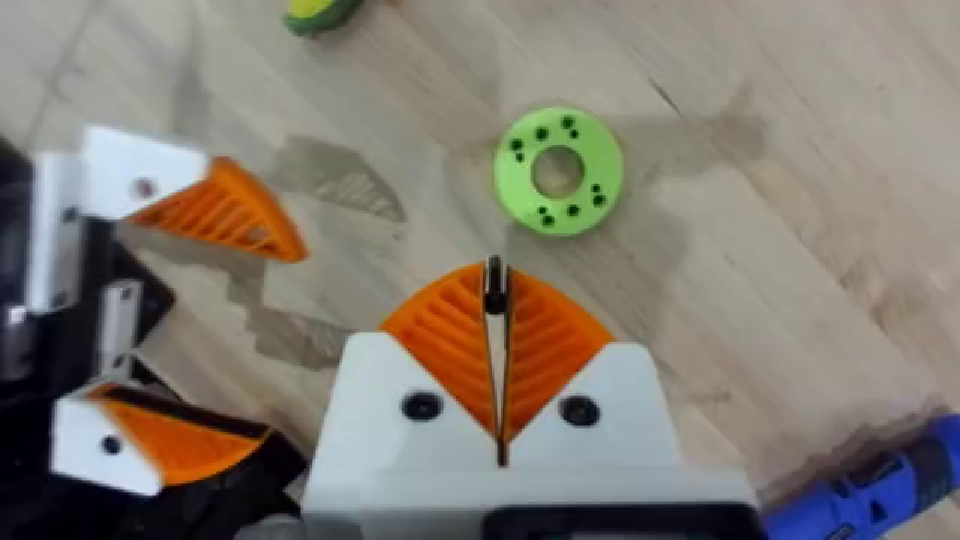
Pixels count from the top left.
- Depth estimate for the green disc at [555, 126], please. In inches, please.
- About 14.7 inches from the camera.
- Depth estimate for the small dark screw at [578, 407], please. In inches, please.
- About 4.7 inches from the camera.
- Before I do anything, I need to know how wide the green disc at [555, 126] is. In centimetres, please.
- Somewhere near 8.8 centimetres.
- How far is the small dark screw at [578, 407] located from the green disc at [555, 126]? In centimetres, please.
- Around 28.6 centimetres.
